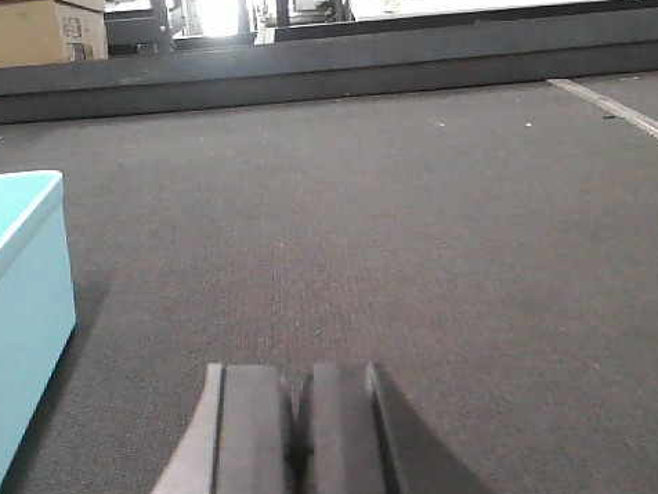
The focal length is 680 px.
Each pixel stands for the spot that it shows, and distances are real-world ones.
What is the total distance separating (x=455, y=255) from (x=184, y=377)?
0.699 ft

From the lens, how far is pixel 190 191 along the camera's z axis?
0.64 metres

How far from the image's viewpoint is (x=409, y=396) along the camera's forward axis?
347 millimetres

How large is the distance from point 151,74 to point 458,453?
0.73 metres

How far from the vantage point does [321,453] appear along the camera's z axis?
0.293 ft

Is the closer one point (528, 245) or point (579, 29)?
point (528, 245)

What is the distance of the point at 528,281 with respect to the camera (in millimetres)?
445

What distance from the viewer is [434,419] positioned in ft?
1.08

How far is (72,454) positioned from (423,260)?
262mm

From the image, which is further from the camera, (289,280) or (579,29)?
(579,29)

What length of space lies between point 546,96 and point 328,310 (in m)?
0.57

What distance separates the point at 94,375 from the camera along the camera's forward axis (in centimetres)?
37.4

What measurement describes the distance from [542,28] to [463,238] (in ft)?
1.78

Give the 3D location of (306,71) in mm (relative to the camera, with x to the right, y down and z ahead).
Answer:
(-31, -238, 918)

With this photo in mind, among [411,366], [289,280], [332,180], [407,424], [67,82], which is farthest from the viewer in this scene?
[67,82]

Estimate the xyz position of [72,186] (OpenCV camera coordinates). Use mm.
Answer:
(-260, -62, 680)

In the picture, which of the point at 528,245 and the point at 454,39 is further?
the point at 454,39

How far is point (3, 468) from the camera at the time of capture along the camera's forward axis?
0.999 ft

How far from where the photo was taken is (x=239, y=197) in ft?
2.03

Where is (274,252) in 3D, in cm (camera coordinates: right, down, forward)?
(-4.1, 0.4, 50.7)

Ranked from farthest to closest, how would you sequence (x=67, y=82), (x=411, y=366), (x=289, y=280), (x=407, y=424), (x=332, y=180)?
(x=67, y=82) → (x=332, y=180) → (x=289, y=280) → (x=411, y=366) → (x=407, y=424)

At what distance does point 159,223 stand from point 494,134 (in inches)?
14.78

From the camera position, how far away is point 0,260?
30.3 centimetres
